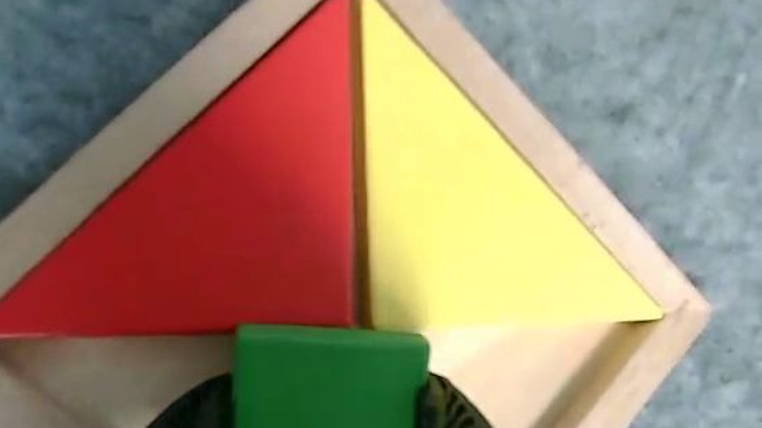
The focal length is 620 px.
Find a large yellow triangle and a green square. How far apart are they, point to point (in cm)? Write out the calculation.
Large yellow triangle: pixel (474, 242), depth ~ 13.0 cm
Green square: pixel (324, 395), depth ~ 11.2 cm
Difference across the image ~ 4.2 cm
Depth difference = 13.0 - 11.2 = 1.8 cm
Straight-line distance = sqrt(difference across the image**2 + depth difference**2) = sqrt(4.2**2 + 1.8**2) = 4.6 cm
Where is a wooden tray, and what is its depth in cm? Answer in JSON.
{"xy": [562, 388], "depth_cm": 13.9}
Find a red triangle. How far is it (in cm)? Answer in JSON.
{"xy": [229, 231], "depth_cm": 11.7}
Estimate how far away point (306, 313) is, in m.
0.120
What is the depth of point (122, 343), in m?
0.118
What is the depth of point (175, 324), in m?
0.114
